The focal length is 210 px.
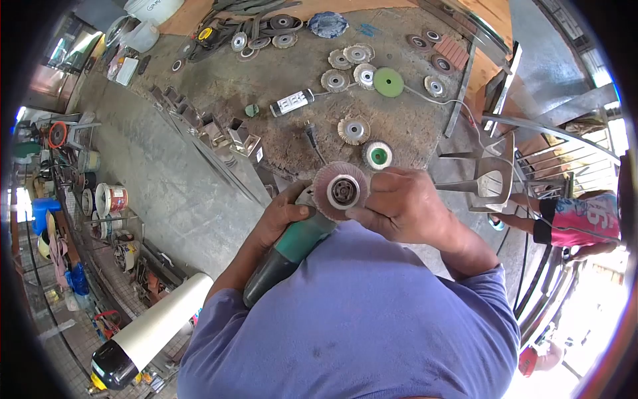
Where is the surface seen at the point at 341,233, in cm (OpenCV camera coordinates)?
(2.9, 5.1, 33.5)

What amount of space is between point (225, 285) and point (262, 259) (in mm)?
88

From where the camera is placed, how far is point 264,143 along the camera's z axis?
56.6 centimetres

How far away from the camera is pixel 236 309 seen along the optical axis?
273 millimetres

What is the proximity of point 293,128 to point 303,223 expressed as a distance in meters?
0.367

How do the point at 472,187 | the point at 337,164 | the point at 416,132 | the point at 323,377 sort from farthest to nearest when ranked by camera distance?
1. the point at 472,187
2. the point at 416,132
3. the point at 337,164
4. the point at 323,377

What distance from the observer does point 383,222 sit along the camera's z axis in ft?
0.741

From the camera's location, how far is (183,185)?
1324mm

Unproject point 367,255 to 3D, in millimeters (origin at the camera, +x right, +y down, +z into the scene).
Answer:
(62, 75, 281)

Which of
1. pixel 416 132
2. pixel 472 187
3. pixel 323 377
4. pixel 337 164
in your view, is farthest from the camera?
pixel 472 187

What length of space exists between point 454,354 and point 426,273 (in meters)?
0.127

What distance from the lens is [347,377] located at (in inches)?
4.85

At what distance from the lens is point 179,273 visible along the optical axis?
1.336 metres

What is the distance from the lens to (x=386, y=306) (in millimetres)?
192

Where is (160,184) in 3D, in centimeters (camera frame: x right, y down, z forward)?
(-137.5, -15.2, 131.8)

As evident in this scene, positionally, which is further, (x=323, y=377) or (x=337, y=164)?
(x=337, y=164)

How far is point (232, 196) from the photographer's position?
133.2cm

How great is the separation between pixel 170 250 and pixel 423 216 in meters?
1.868

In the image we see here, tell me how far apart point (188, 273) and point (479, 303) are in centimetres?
188.3

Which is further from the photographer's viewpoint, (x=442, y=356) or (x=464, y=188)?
(x=464, y=188)

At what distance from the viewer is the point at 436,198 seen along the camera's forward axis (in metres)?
0.221

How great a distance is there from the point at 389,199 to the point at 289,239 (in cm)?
15.5
